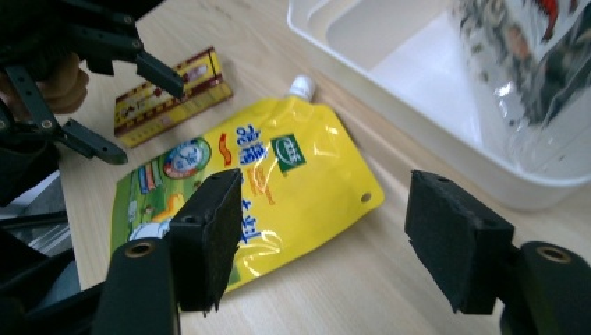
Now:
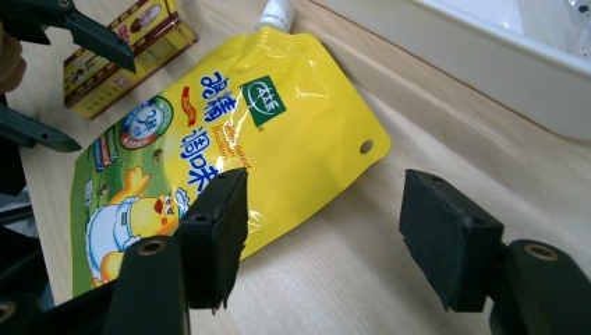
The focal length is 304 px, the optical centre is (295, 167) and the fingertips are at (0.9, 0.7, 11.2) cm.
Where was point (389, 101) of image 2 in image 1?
[384, 164]
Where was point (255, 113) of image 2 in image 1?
[281, 163]
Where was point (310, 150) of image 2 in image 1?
[322, 195]
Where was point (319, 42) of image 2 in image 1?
[334, 113]
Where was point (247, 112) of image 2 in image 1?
[275, 161]
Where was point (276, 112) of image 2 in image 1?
[298, 163]
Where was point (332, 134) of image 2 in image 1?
[340, 185]
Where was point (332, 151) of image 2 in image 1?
[340, 198]
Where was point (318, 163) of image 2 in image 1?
[328, 206]
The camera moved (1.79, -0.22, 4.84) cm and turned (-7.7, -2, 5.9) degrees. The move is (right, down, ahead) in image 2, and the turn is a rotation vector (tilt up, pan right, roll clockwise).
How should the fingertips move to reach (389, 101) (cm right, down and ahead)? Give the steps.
In image 1: (384, 164)
Lens distortion: small
Corrected for the turn = (384, 164) rotated by (7.7, 2, -5.9) degrees = (394, 113)
Parallax in y = 113 - 101 = 12 px
Pixels from centre = 113 - 167 = -54 px
Depth = (focal length * move down - pixels from centre * move ahead) / parallax = (304 * (-0.22) - (-54) * 4.84) / 12 = (-66.88 - (-261.36)) / 12 = 194.48 / 12 = 16.2 cm
Right of the camera = (x - centre x) * depth / focal length = (389 - 295) * 16.2 / 304 = 5.0 cm
Down from the camera = (y - centre y) * depth / focal length = (101 - 167) * 16.2 / 304 = -3.5 cm
From the fingertips = (right, down, depth) - fingertips = (5.0, -3.5, 16.2) - (0.9, 0.7, 11.2) = (4.1, -4.2, 5.0) cm
Between the fingers? no
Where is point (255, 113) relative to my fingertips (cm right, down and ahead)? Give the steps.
In image 1: (281, 163)
Lens distortion: small
Corrected for the turn = (281, 163) rotated by (7.7, 2, -5.9) degrees = (289, 123)
Parallax in x = 289 - 255 = 34 px
Pixels from centre = 289 - 295 = -6 px
Depth = (focal length * move right - pixels from centre * move ahead) / parallax = (304 * 1.79 - (-6) * 4.84) / 34 = (544.16 - (-29.04)) / 34 = 573.2 / 34 = 16.9 cm
Right of the camera = (x - centre x) * depth / focal length = (255 - 295) * 16.9 / 304 = -2.2 cm
Down from the camera = (y - centre y) * depth / focal length = (113 - 167) * 16.9 / 304 = -3.0 cm
From the fingertips = (right, down, depth) - fingertips = (-2.2, -3.0, 16.9) - (0.9, 0.7, 11.2) = (-3.1, -3.7, 5.7) cm
Between the fingers? no
